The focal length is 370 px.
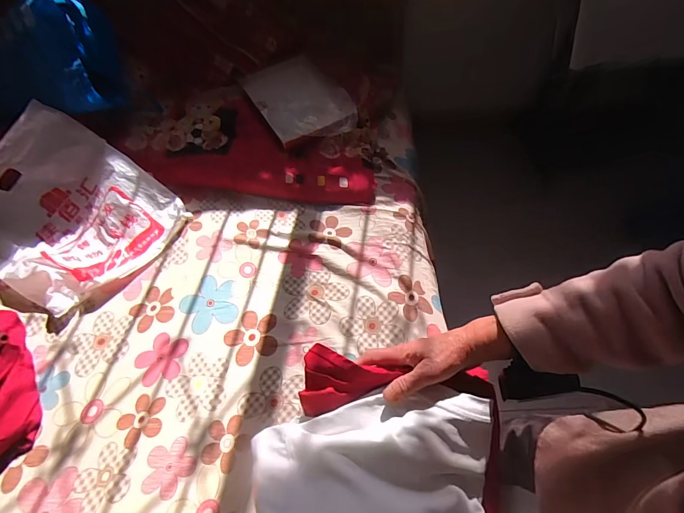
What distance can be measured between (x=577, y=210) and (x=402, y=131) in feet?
4.26

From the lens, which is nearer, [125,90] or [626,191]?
[125,90]

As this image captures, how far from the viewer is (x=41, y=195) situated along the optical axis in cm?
96.9

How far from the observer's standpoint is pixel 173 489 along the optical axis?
2.078ft

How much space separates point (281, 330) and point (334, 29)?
38.68 inches

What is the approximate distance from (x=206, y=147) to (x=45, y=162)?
385 mm

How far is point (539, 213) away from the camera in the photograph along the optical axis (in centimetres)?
196.7

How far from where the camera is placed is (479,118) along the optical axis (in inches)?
66.51

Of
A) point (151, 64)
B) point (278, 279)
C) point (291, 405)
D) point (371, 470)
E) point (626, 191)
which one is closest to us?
point (371, 470)

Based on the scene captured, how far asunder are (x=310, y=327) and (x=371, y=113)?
2.221ft

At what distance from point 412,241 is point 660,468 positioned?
595 mm

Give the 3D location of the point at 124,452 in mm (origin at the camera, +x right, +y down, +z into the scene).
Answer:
(-397, 358, 672)

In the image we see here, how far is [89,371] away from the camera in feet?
2.49

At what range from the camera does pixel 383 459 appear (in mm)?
363

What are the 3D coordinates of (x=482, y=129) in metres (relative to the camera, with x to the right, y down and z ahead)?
(0.661, -0.600, 1.736)

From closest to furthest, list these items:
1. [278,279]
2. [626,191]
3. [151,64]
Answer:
[278,279] → [151,64] → [626,191]

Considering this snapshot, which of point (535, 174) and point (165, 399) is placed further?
point (535, 174)

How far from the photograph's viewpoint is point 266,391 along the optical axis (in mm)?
716

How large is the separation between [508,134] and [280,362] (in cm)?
157.2

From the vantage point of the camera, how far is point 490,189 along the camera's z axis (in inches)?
76.53

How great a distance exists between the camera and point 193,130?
1009 millimetres

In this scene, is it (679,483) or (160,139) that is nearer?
(679,483)

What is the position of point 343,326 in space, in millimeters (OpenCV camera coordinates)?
(3, 149, 782)
